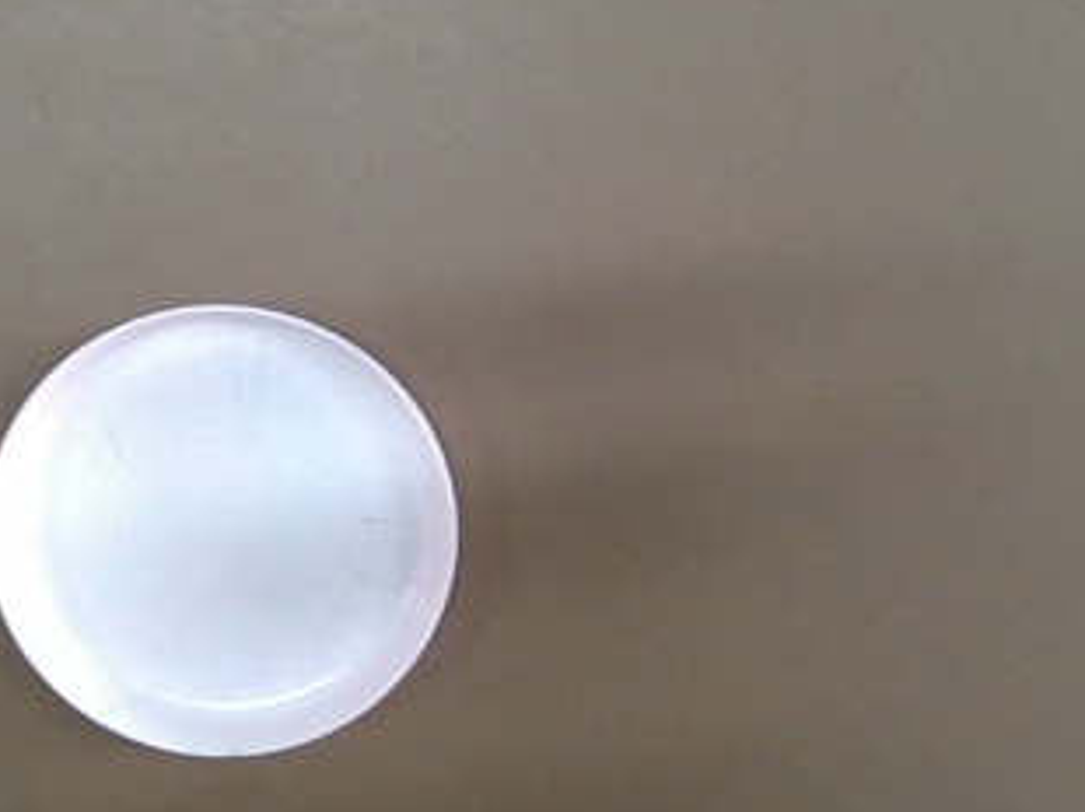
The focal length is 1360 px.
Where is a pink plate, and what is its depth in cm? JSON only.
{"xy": [222, 523], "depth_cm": 55.0}
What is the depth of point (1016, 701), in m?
0.576
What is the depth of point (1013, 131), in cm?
53.4
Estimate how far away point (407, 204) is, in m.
0.532
